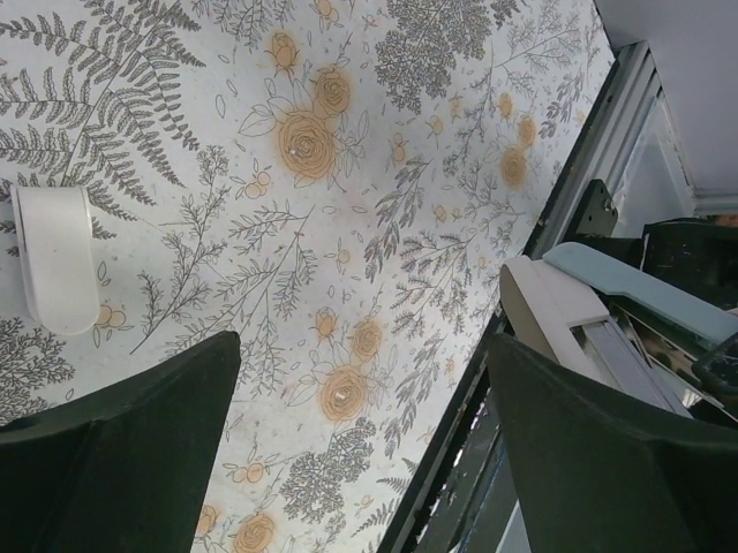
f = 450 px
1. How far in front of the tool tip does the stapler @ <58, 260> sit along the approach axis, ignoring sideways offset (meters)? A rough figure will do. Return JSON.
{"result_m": 0.04}
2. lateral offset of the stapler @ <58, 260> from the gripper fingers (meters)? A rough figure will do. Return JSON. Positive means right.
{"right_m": -0.12}
